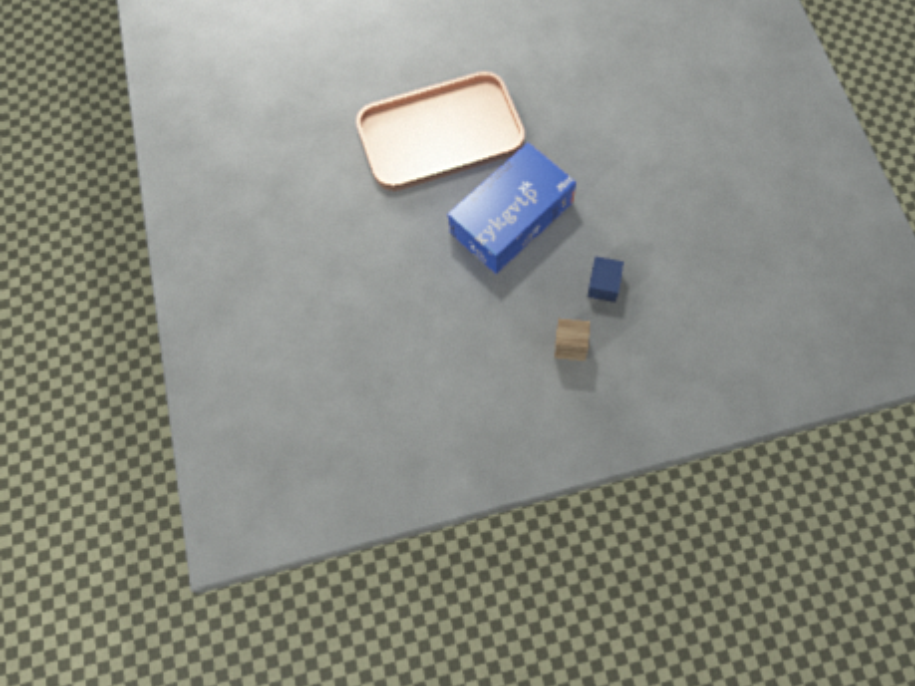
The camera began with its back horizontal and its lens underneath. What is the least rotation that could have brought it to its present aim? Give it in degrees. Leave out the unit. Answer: 20
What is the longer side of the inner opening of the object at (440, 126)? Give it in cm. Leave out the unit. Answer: 16
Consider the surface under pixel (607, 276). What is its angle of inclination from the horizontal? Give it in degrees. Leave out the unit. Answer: 0
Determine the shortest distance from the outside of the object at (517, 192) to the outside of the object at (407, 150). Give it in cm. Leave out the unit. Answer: 2
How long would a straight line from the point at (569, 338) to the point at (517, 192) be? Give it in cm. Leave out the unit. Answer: 17
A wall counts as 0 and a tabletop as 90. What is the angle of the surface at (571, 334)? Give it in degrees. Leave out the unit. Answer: 89
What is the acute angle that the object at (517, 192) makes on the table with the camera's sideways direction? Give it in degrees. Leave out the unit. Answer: 45
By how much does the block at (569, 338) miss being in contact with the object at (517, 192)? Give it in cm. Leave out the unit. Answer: 9
